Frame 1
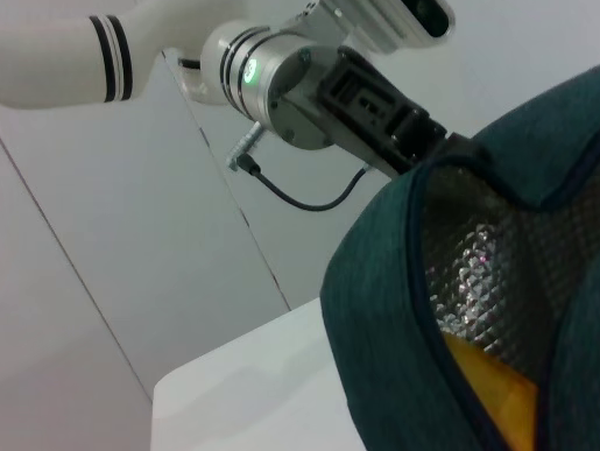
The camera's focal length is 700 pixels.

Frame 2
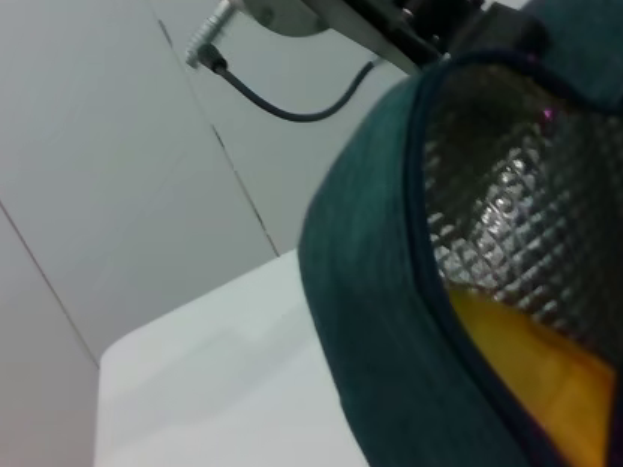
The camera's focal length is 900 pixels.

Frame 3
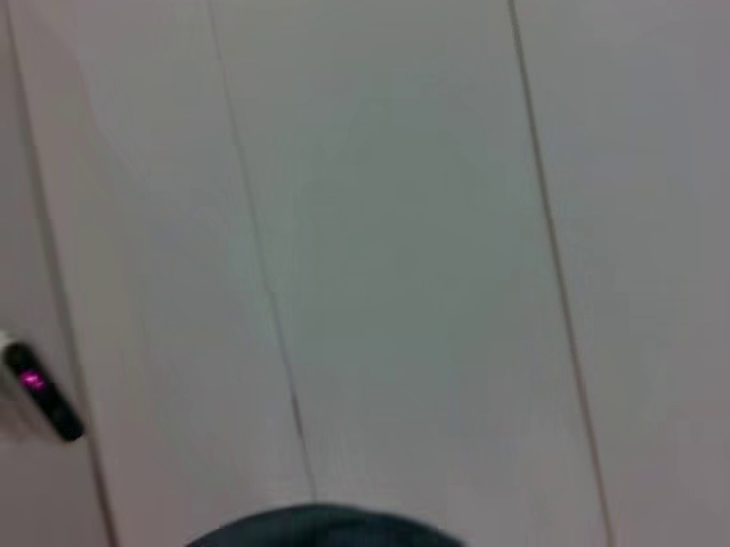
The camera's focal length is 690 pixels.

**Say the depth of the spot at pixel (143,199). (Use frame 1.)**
1.43 m

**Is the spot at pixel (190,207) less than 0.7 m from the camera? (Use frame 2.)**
no

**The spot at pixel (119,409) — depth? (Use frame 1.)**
1.54 m

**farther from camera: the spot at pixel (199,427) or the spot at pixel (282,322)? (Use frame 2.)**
the spot at pixel (282,322)

